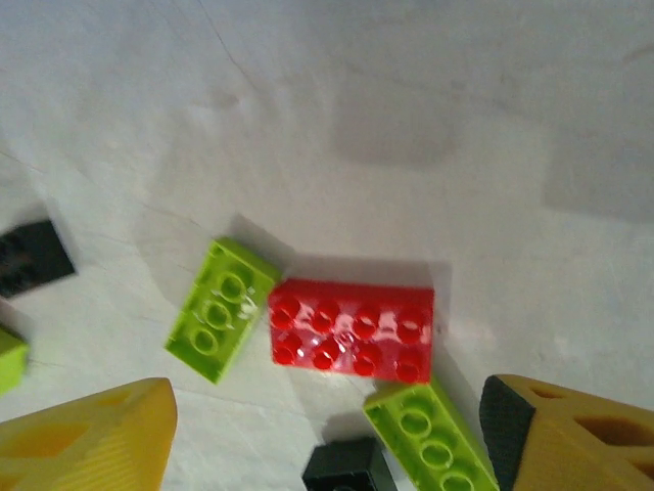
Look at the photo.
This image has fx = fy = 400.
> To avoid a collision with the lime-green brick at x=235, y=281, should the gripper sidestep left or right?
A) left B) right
B) right
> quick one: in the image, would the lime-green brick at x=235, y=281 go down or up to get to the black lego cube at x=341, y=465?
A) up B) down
B) down
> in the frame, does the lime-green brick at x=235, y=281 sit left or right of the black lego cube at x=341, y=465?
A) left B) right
A) left
